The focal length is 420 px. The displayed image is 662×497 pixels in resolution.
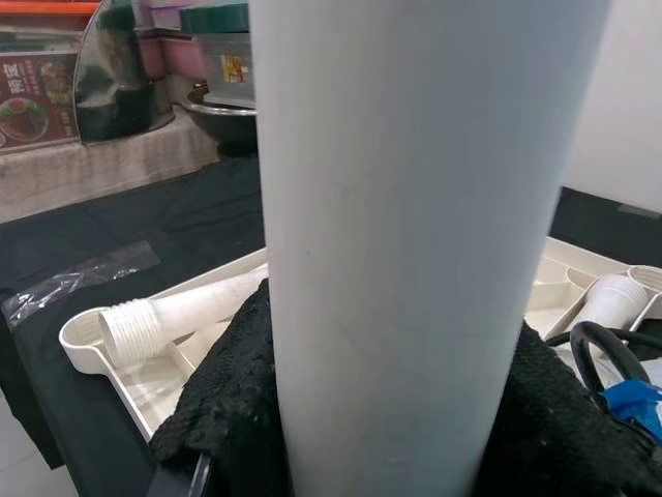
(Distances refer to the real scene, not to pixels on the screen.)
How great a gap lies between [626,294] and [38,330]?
22.77 inches

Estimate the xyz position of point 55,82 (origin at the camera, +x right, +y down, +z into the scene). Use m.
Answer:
(-0.537, -0.324, 0.802)

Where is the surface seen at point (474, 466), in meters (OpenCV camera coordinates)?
(0.021, 0.032, 0.062)

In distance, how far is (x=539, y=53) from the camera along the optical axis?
0.045m

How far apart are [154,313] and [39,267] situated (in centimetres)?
28.0

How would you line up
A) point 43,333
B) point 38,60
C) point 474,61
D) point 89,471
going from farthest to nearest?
point 38,60 > point 43,333 > point 89,471 > point 474,61

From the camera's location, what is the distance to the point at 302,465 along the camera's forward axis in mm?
63

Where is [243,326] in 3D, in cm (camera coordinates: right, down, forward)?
(-1.5, 1.3, 7.2)

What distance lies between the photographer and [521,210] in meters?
0.054

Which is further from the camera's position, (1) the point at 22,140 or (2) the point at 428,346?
(1) the point at 22,140

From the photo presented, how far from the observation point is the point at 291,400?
6.1cm

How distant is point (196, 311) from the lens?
360 millimetres

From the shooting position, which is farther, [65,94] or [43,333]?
[65,94]

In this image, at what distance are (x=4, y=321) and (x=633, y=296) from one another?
2.188 ft

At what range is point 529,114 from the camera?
0.048 m

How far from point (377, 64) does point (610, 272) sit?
0.498 metres

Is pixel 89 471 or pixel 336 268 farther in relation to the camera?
pixel 89 471

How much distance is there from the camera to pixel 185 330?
13.84 inches

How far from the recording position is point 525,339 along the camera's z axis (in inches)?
2.71

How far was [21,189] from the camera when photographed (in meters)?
0.815

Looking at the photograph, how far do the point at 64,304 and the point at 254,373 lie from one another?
486 mm

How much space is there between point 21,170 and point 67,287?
1.585 feet

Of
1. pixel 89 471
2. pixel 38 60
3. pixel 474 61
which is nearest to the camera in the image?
pixel 474 61
